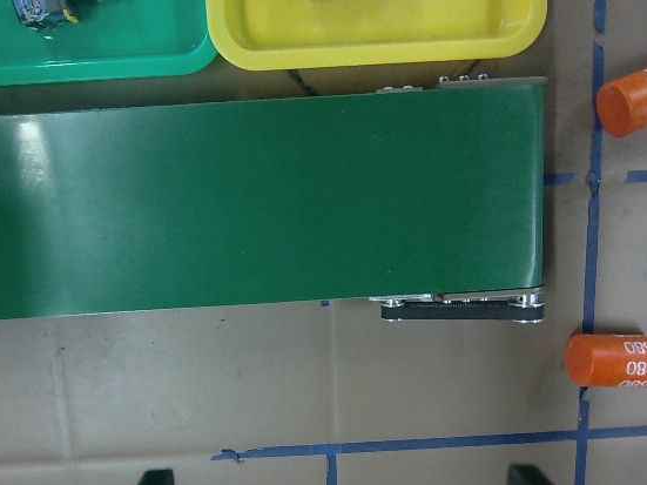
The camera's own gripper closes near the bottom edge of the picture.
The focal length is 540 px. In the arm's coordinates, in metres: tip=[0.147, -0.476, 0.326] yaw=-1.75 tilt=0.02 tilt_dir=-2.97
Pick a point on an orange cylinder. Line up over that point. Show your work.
Orange cylinder: at (632, 102)
Where the gripper would land: (309, 305)
Error right in the image ≈ 0.259 m
Error up in the image ≈ 0.165 m
Image right, in the arm's axes = (cos(yaw), sin(yaw)) = (cos(-1.75), sin(-1.75)) = (-0.178, -0.984)
Image up, in the arm's axes = (-sin(yaw), cos(yaw)) = (0.984, -0.178)
Move = error right × image right + error up × image up = 0.259 × (-0.178, -0.984) + 0.165 × (0.984, -0.178) = (0.116, -0.284) m
New position = tip + move = (0.147, -0.476) + (0.116, -0.284) = (0.263, -0.760) m
Distance to move = √(0.116² + (-0.284)²) = 0.307 m
Lined up before the move (within 0.02 m)? 0.307 ≥ 0.02, so no
